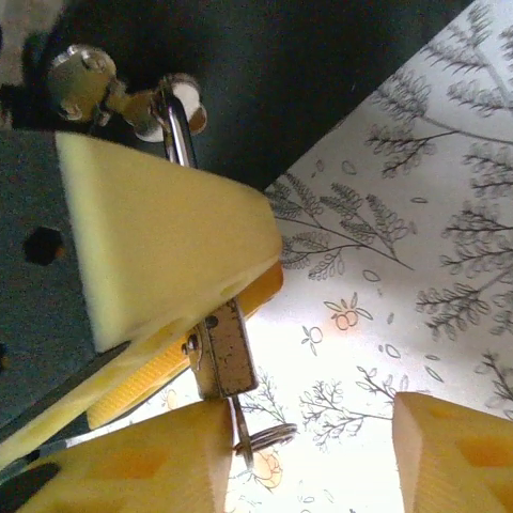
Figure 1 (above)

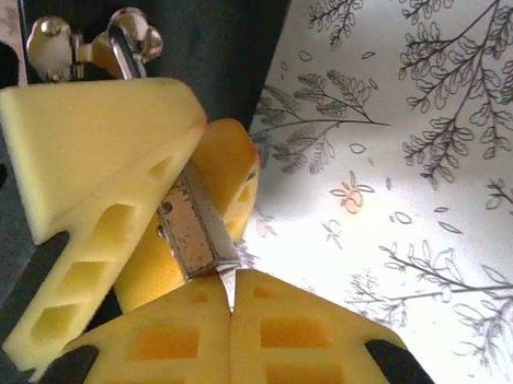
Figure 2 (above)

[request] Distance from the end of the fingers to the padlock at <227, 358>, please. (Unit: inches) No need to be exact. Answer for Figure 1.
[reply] 1 in.
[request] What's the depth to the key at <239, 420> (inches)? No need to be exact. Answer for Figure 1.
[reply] 4 in.
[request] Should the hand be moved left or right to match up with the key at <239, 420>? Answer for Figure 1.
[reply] Left.
